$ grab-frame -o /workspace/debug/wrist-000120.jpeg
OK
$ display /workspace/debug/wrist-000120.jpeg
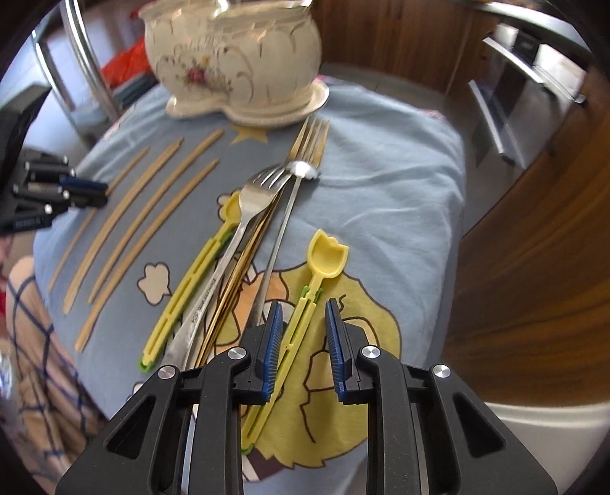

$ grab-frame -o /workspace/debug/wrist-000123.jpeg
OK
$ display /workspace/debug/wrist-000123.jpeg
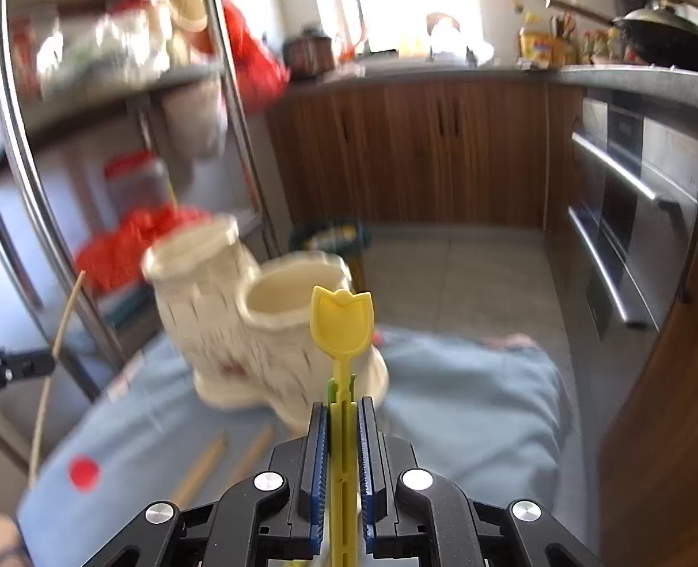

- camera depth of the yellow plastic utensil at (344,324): 12.0 cm.
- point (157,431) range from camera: 27.8 cm.
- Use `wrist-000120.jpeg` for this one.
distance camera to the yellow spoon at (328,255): 13.6 cm.
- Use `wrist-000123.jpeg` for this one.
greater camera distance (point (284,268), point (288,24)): Point (288,24).
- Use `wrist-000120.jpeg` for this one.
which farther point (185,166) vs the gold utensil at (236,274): Point (185,166).
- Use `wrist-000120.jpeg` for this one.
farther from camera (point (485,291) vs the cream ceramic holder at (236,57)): Point (485,291).
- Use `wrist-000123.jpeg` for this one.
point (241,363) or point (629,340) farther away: Point (629,340).
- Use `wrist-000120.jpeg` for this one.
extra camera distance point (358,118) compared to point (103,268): 5.9 cm.
